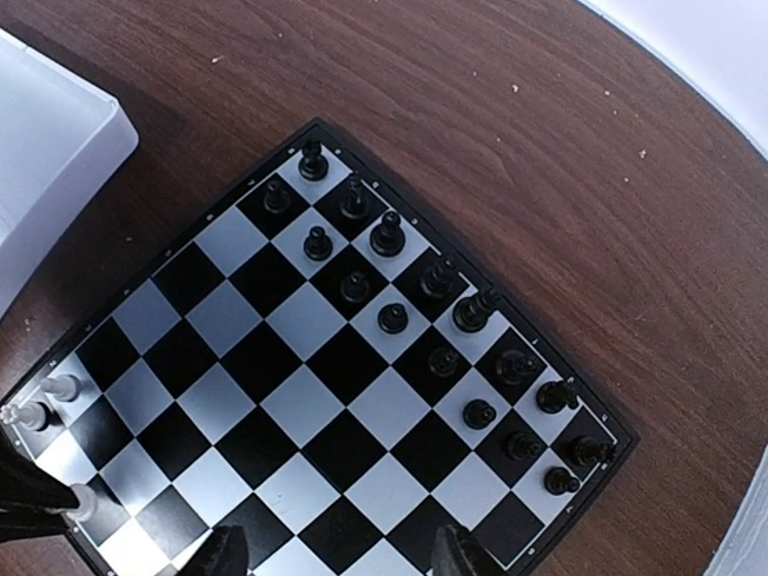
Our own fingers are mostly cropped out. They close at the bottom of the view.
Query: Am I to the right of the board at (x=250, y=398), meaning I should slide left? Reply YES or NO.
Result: YES.
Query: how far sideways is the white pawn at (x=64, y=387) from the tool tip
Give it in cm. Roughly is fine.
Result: left 15
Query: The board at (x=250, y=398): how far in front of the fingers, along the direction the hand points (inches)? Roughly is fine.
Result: 5
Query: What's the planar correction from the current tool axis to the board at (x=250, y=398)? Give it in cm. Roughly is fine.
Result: left 4, down 5
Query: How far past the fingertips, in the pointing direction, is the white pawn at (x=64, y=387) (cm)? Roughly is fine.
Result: 13
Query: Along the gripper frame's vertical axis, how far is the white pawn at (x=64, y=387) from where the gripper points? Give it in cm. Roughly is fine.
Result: down 5
